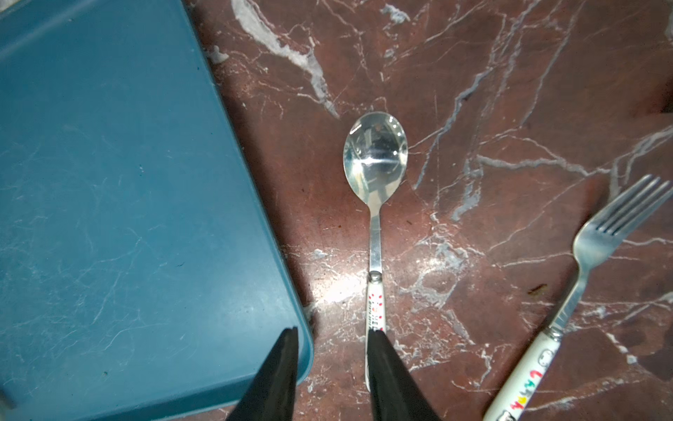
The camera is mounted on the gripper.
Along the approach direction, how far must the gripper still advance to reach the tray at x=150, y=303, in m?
0.063m
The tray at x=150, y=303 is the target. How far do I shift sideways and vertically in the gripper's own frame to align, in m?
0.134m left, 0.049m down
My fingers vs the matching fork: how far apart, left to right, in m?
0.157m right
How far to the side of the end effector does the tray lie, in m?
0.134m left
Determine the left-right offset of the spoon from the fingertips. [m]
0.022m right
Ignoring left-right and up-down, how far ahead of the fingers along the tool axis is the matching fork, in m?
0.056m
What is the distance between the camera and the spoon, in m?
0.123m
